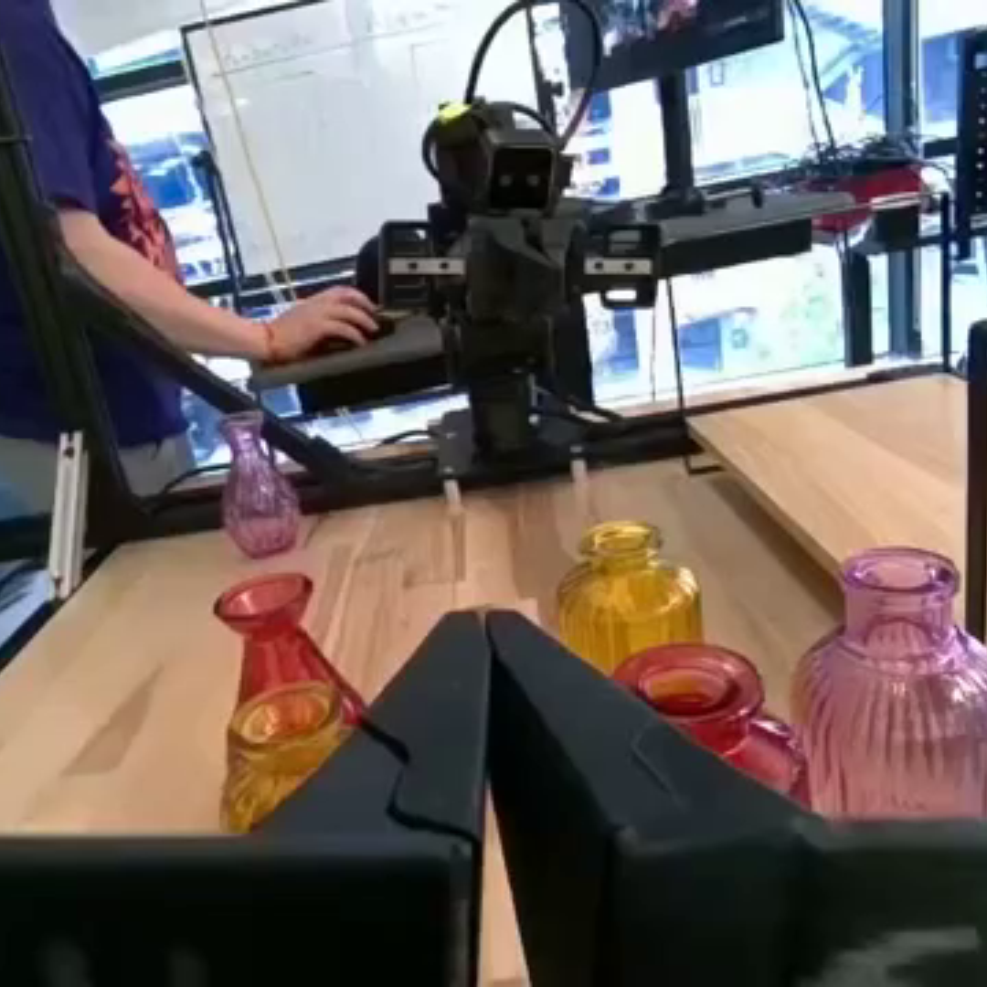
left-right and up-down from the gripper axis to the tall pink vase at (906, 695): right by 125 mm and down by 79 mm
offset from gripper axis to the red vase at (697, 684): right by 59 mm and down by 61 mm
the small yellow vase at (631, 599) L/R of the gripper: right
remaining TCP advance to the tall pink vase at (906, 695): 109 mm
forward reach from the fingertips to the red vase at (697, 684): 86 mm
TCP to the small yellow vase at (631, 599) along tool axis: 226 mm
